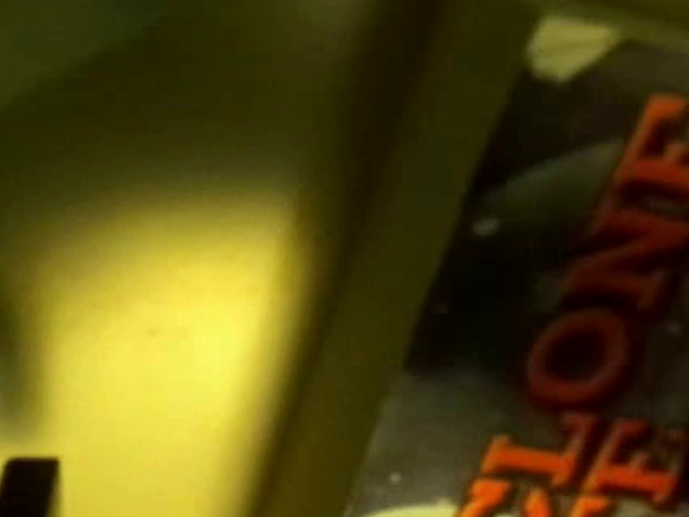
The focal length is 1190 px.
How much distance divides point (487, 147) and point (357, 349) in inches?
1.51

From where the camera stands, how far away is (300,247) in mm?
172

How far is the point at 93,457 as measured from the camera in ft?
0.592

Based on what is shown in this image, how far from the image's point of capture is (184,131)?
0.161 m

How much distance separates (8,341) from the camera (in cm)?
16.9

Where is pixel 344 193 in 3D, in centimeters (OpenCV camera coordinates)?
(0.0, -0.9, 17.0)

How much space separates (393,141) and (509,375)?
3.7cm

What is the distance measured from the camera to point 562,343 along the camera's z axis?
0.152m

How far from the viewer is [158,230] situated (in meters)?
0.166

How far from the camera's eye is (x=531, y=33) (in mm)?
134

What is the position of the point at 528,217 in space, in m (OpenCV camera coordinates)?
(0.020, -0.004, 0.143)

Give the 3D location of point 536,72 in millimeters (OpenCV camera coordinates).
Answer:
(20, -19, 135)

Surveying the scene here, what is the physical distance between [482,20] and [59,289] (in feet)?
0.220

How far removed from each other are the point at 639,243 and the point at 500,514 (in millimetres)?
40

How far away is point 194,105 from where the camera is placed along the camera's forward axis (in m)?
0.160

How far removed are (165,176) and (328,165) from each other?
2.2 cm

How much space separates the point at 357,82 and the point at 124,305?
0.045 meters

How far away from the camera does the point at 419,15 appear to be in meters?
0.162
